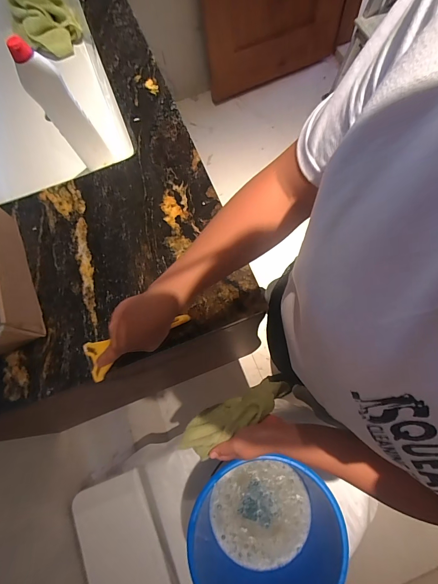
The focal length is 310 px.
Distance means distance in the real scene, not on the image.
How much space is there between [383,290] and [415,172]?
0.229 feet

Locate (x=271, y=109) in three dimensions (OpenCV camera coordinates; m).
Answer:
(0.268, -0.908, 1.603)

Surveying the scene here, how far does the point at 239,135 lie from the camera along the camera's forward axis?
1579mm

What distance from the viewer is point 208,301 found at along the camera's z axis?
0.497 meters

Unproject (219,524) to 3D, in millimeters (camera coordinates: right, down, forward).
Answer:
(1, 492, 632)

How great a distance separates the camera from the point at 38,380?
1.559 ft

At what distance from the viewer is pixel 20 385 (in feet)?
1.562

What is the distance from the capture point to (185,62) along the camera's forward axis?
155.3 cm

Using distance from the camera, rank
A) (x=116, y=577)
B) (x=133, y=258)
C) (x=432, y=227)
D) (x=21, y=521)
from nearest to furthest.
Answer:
(x=432, y=227) → (x=133, y=258) → (x=21, y=521) → (x=116, y=577)

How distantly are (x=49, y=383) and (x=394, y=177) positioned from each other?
50.3cm

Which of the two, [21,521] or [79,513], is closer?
[21,521]

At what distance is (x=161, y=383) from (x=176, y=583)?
0.429 meters

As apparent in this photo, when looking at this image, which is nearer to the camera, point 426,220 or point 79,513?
point 426,220

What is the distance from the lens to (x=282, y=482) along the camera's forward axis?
645 mm

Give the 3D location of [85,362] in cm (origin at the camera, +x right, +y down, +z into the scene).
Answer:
(-20.1, 10.8, 47.9)

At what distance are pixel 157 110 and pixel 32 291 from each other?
1.358 feet

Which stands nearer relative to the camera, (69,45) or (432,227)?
(432,227)

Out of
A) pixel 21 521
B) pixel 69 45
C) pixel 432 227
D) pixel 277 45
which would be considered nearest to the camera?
pixel 432 227

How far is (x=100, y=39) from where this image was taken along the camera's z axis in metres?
0.705

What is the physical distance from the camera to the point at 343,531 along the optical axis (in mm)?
476

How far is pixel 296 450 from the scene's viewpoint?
404 mm

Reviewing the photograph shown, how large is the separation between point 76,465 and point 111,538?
0.226 meters

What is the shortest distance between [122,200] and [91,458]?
94.8 cm
